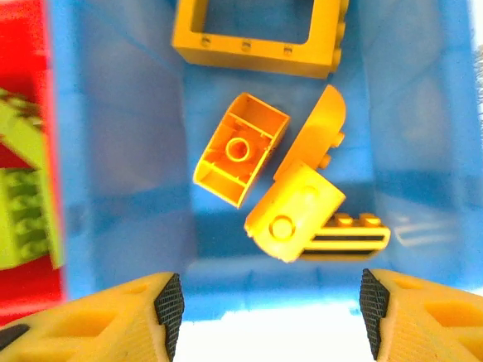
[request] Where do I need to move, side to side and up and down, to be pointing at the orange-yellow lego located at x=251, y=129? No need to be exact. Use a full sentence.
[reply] Lining up the fingers on the orange-yellow lego located at x=251, y=129 means moving them 10 millimetres left and 11 millimetres up.
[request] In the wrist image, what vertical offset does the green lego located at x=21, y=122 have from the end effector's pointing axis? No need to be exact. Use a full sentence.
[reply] The up/down offset of the green lego located at x=21, y=122 from the tool axis, in the gripper's frame, is 9 millimetres up.
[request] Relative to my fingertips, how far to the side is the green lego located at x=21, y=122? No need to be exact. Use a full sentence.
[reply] The side-to-side move that centers the gripper on the green lego located at x=21, y=122 is 158 millimetres left.
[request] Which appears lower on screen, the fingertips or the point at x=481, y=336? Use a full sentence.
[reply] The point at x=481, y=336 is lower in the photo.
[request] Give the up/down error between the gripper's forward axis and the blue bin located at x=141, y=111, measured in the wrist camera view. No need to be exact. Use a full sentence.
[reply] In the gripper's frame, the blue bin sits relative to its pointing line, up or down, at 25 millimetres up.
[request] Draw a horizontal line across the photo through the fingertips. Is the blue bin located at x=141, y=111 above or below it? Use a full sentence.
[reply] In the photo, the blue bin located at x=141, y=111 is above the fingertips.
